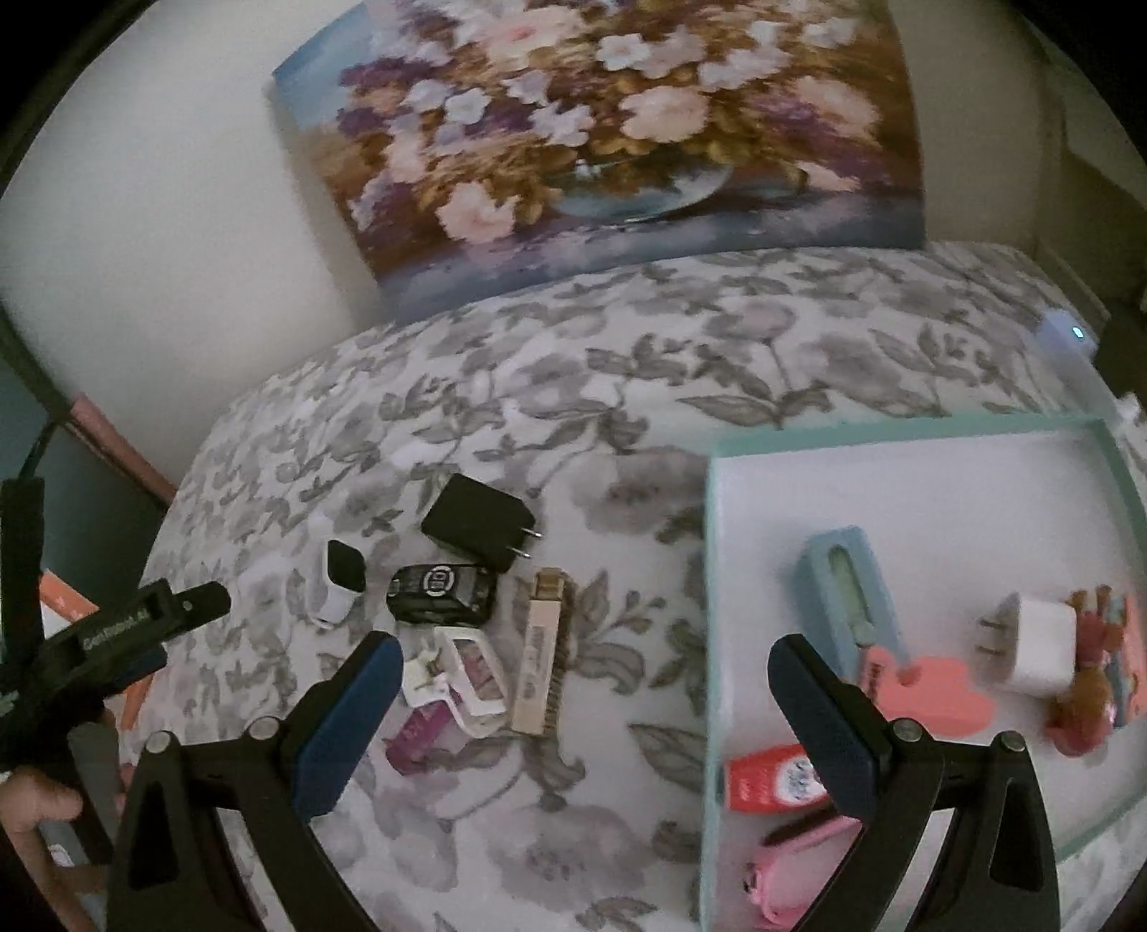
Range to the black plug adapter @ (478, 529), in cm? 22.9 centimetres
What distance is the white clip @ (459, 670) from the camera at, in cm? 18.0 centimetres
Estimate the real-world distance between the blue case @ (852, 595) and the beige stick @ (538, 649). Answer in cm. 13.9 centimetres
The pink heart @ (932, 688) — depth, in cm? 12.0 centimetres
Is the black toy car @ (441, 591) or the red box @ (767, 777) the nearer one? the red box
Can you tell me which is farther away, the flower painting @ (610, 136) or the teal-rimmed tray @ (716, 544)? the flower painting
